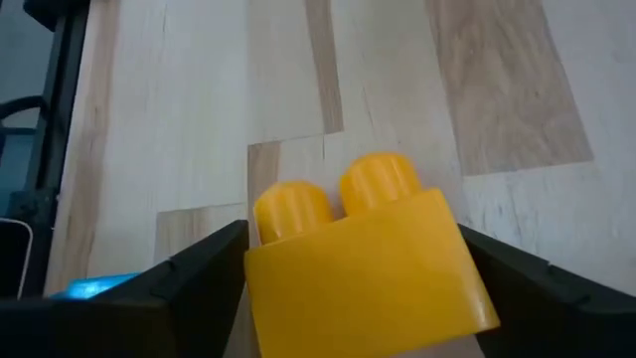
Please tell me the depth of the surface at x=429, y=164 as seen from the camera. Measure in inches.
4.4 in
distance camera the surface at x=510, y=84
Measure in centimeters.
11.3 cm
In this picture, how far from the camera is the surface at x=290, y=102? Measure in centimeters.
12.5 cm
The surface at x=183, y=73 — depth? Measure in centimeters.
13.6 cm
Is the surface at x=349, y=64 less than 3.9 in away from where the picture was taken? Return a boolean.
false
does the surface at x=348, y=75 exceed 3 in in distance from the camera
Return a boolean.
true
